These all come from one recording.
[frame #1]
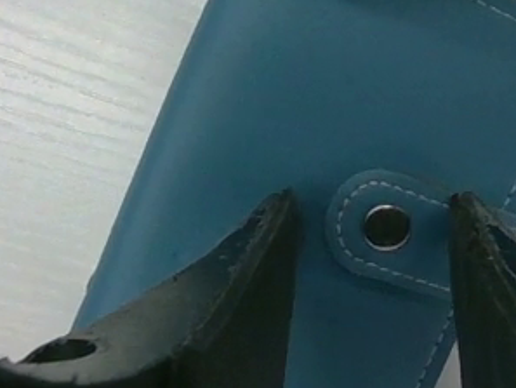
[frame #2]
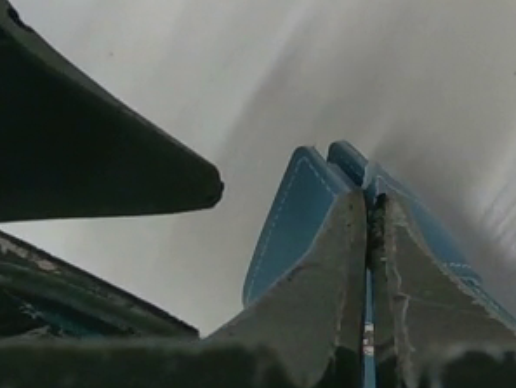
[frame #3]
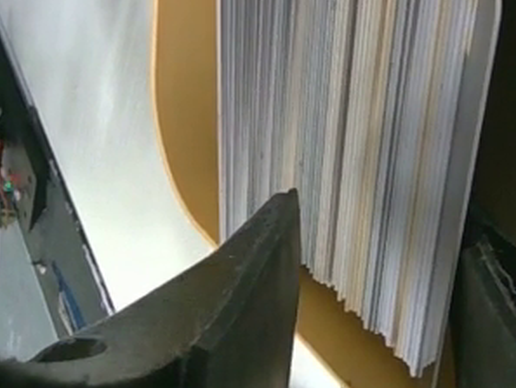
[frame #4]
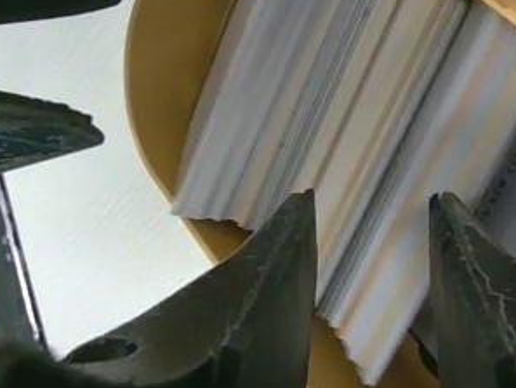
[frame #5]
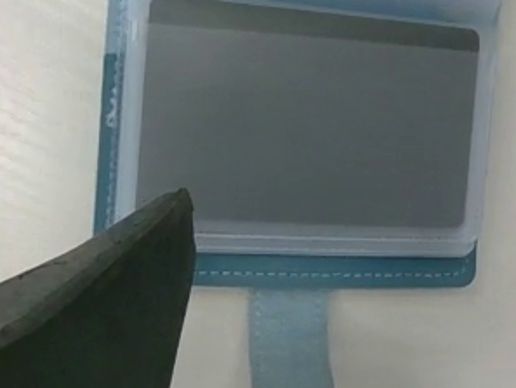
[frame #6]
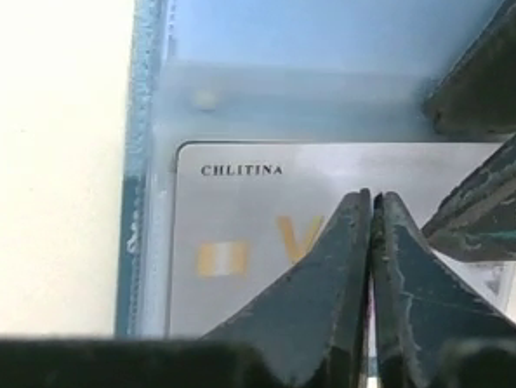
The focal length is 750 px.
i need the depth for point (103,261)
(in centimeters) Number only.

18.4

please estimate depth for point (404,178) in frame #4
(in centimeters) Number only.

16.6

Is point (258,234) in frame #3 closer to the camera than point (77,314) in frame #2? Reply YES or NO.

YES

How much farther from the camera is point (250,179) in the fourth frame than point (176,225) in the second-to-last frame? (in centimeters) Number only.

5.7

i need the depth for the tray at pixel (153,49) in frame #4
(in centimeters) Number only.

22.2

